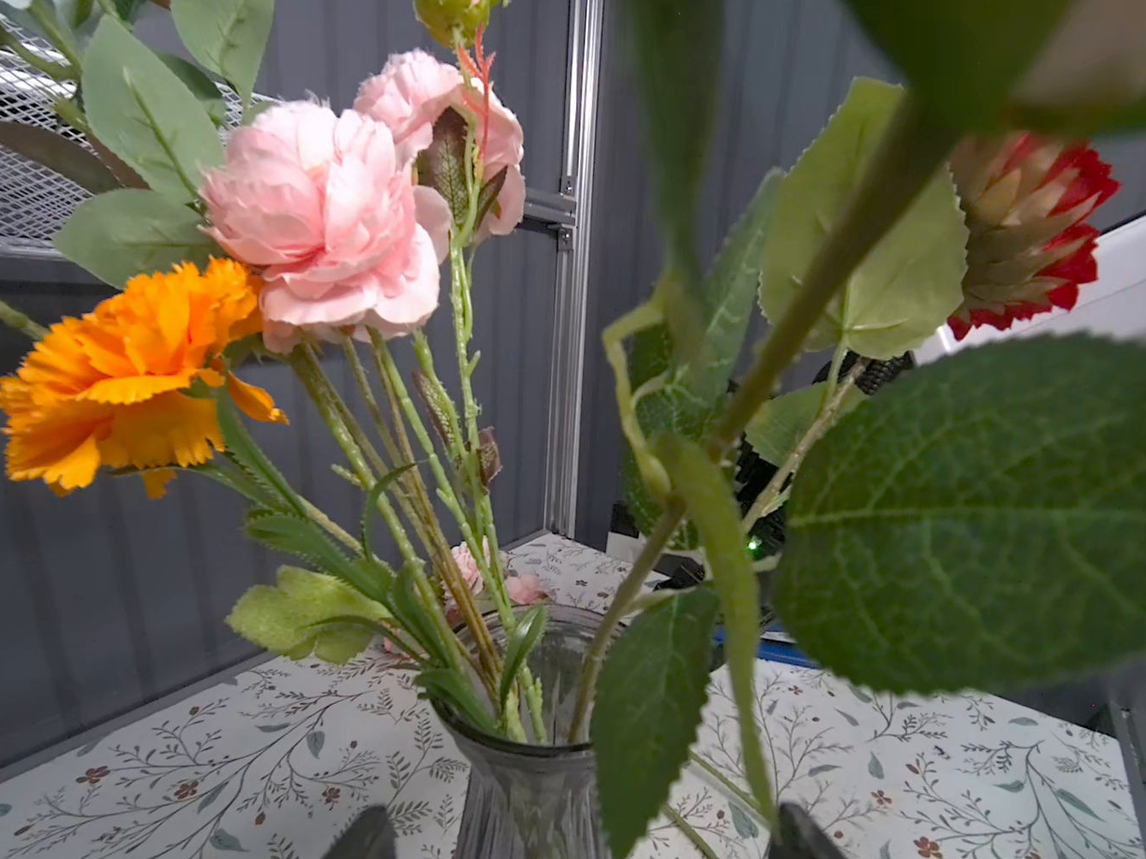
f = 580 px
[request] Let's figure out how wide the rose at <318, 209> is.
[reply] 54 mm
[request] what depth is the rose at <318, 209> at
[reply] 161 mm
